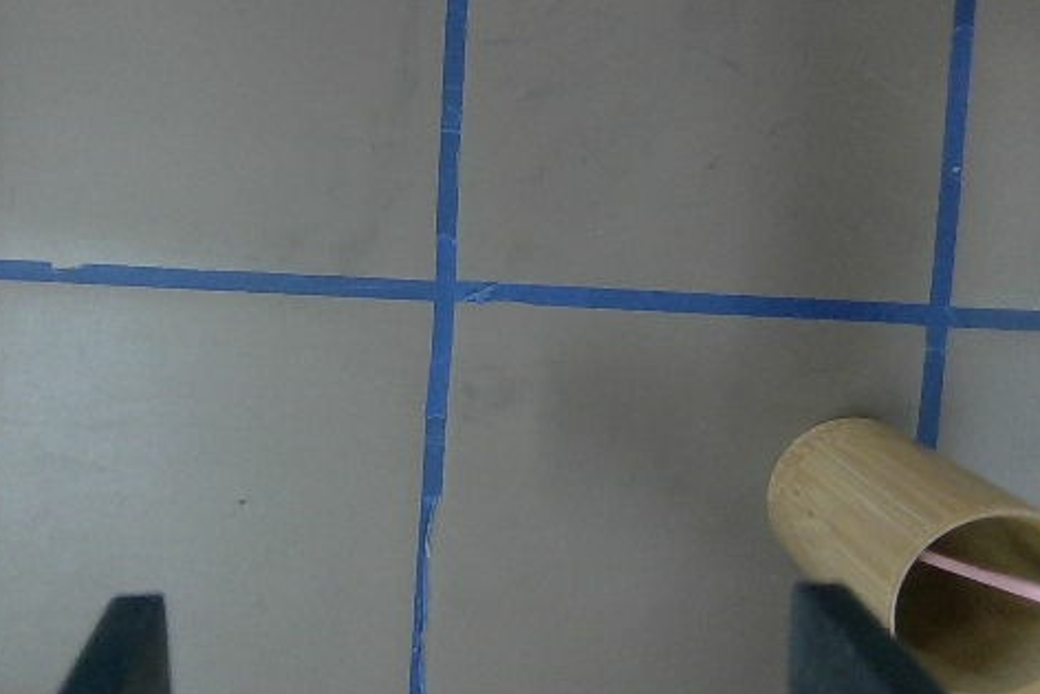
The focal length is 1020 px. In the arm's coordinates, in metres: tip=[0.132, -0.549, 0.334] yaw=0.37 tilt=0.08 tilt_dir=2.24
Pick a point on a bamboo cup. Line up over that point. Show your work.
Bamboo cup: pixel (864, 499)
Spot straight below the gripper: (440, 345)
Gap right in the picture ≈ 0.171 m
Gap up in the picture ≈ -0.056 m
Picture right, in the arm's axes = (cos(yaw), sin(yaw)) = (cos(0.37), sin(0.37)) = (0.932, 0.362)
Picture up, in the arm's axes = (-sin(yaw), cos(yaw)) = (-0.362, 0.932)
Move = gap right × picture right + gap up × picture up = 0.171 × (0.932, 0.362) + (-0.056) × (-0.362, 0.932) = (0.180, 0.010) m
Target = tip + move = (0.132, -0.549) + (0.180, 0.010) = (0.312, -0.539) m
Length of the move = √(0.180² + 0.010²) = 0.180 m
Lined up before the move (within 0.02 m)? 0.180 ≥ 0.02, so no
